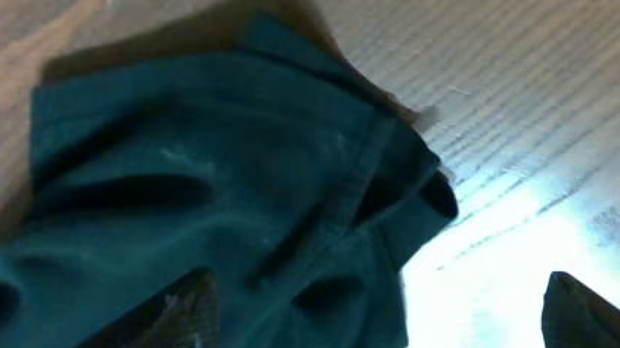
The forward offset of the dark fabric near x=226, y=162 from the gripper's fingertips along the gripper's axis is 4 inches.
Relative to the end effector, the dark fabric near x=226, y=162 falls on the left.
